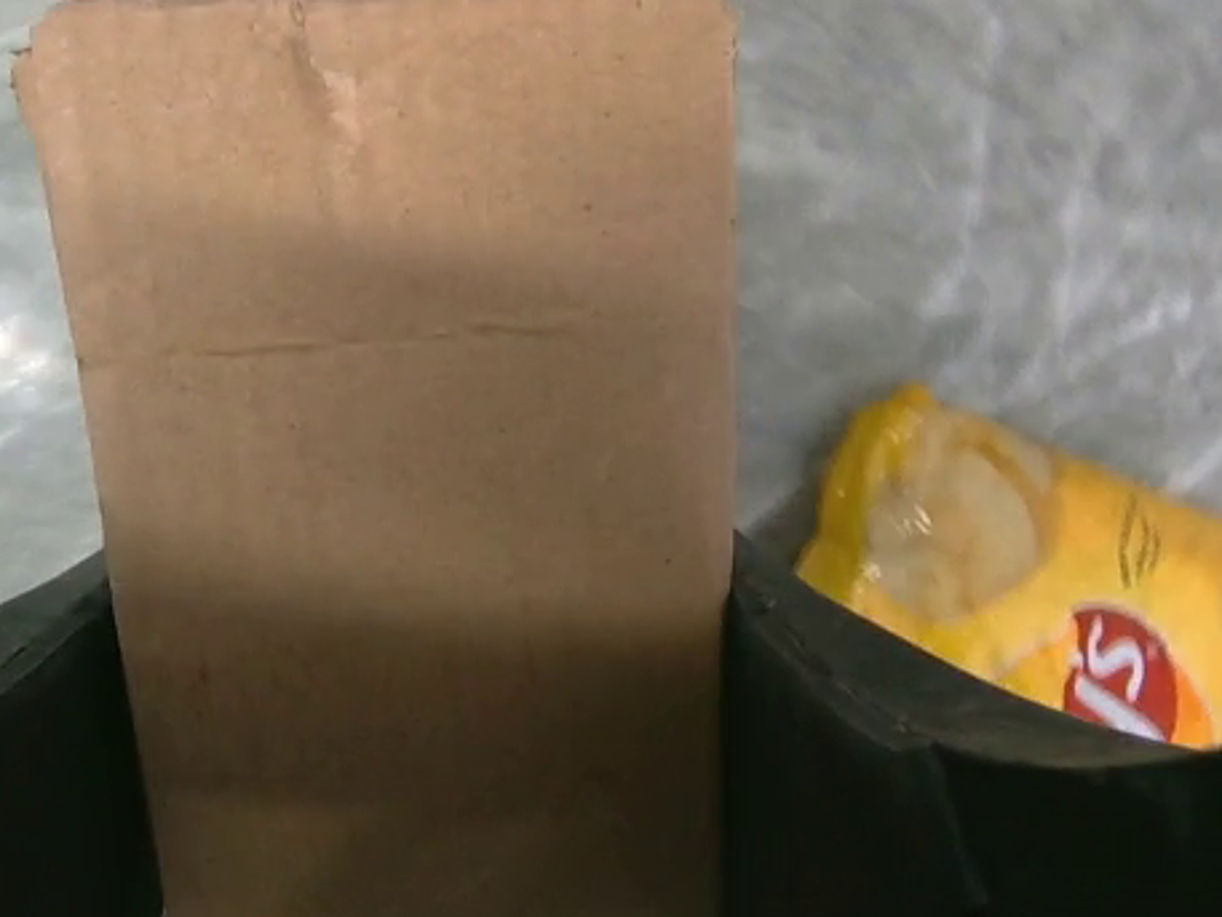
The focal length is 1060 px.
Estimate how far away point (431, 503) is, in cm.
10.0
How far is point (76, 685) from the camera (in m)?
0.09
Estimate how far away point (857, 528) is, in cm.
29.3
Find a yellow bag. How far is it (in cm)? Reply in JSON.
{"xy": [1054, 576], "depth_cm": 29.0}
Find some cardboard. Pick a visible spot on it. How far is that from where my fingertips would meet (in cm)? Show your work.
Where the fingertips would meet: at (444, 526), depth ≈ 14.9 cm
Cardboard: at (394, 215), depth ≈ 9.3 cm
Forward = object depth - fingertip depth = 9.3 - 14.9 = -5.6 cm
Right of the fingertips ≈ -0.2 cm
Down from the fingertips ≈ -3.4 cm
Straight-line distance = sqrt(forward^2 + right^2 + down^2) = sqrt((-5.6)^2 + (-0.2)^2 + (-3.4)^2) = 6.6 cm
